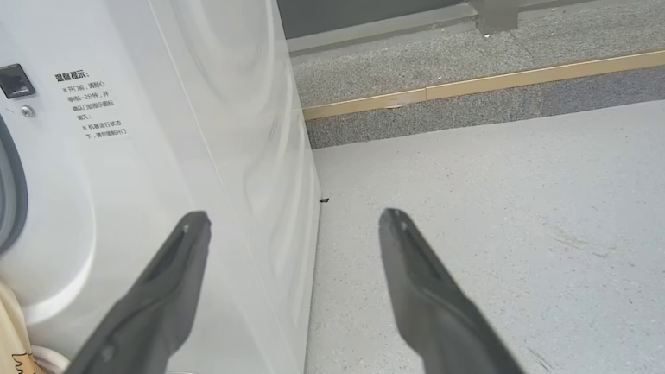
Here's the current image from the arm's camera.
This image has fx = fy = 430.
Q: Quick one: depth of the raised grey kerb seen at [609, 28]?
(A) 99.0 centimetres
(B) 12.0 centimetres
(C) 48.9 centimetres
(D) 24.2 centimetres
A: (A)
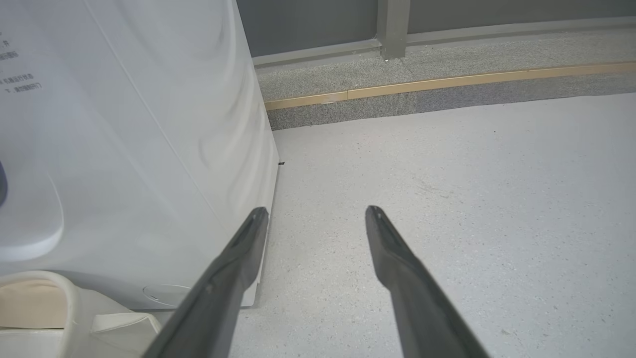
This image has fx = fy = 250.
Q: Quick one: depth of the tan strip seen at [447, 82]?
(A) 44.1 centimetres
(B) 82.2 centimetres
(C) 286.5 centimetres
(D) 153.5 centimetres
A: (B)
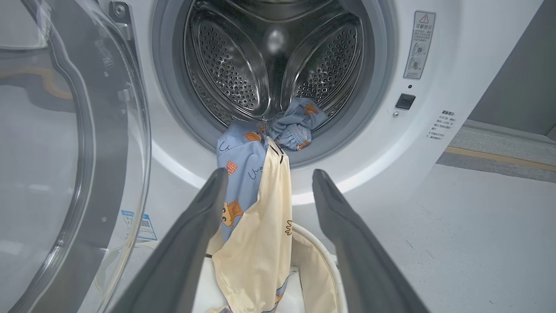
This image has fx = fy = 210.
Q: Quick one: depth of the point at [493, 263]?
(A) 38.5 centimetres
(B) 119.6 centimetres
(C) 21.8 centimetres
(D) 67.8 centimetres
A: (D)
